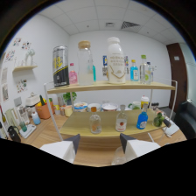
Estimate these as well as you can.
1. Which of the two, the red label at (122, 123) or the tall white bottle at (115, 60), is further from the camera? Use a full sentence.
Checking the red label at (122, 123) against the tall white bottle at (115, 60), the farther from the camera turns out to be the red label.
2. Seen from the camera, which is farther off, the orange pot at (43, 110) or the wooden lid at (84, 44)? Use a full sentence.
Of the two, the orange pot at (43, 110) and the wooden lid at (84, 44), the farther is the orange pot.
3. The blue bottle at (142, 119) or the two-level wooden shelf at (109, 87): which one is farther away from the camera? Use a full sentence.
Of the blue bottle at (142, 119) and the two-level wooden shelf at (109, 87), the more remote from the camera is the blue bottle.
